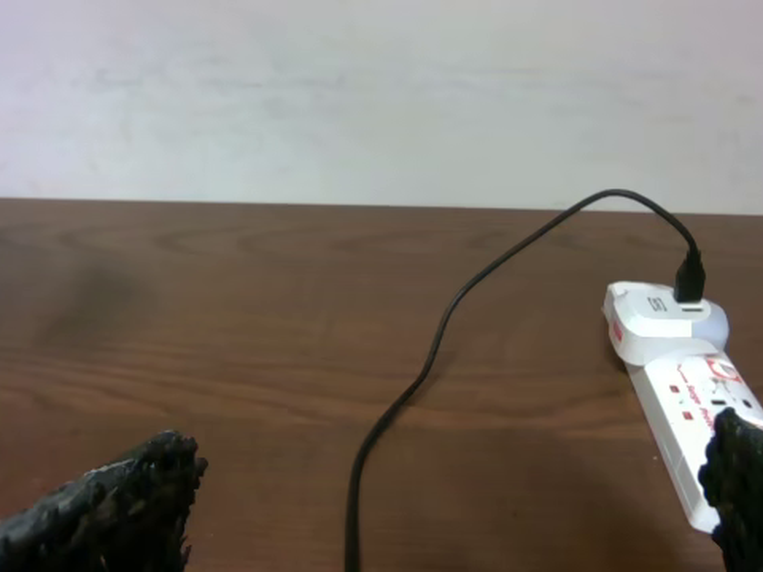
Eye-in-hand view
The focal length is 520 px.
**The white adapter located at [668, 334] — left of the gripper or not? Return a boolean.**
false

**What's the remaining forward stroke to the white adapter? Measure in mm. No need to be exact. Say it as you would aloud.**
two hundred twelve millimetres

